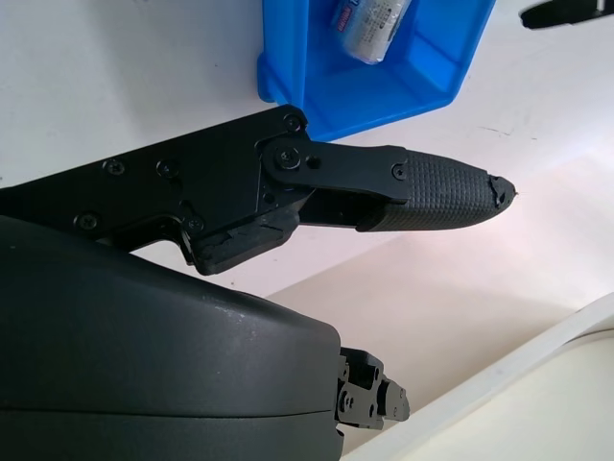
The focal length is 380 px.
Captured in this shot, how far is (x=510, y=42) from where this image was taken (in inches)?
16.70

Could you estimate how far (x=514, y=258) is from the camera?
0.95 m

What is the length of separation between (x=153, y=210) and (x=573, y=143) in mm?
870

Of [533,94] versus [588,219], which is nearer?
[533,94]

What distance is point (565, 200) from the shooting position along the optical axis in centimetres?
102.1

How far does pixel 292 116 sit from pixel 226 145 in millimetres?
18

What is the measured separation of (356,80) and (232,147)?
0.27 meters

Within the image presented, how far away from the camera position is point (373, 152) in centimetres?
9.1

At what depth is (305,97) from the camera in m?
0.31

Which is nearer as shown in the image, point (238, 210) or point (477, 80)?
point (238, 210)

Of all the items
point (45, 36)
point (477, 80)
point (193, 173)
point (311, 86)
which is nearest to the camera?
point (193, 173)

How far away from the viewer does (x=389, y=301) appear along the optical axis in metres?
0.88

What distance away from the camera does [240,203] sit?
0.261ft

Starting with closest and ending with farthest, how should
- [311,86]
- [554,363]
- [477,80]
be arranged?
[311,86], [477,80], [554,363]

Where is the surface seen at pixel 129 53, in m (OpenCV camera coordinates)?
(-0.124, -0.120, 0.251)

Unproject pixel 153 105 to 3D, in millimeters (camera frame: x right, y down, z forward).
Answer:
(-123, -97, 287)

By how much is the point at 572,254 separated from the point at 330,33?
0.95m

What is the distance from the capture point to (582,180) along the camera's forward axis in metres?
1.04

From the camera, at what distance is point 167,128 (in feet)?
1.01

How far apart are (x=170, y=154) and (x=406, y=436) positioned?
2.114 ft

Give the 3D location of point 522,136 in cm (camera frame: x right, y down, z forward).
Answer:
(34.0, -15.5, 61.3)

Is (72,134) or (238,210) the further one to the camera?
(72,134)

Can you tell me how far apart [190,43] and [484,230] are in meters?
0.90
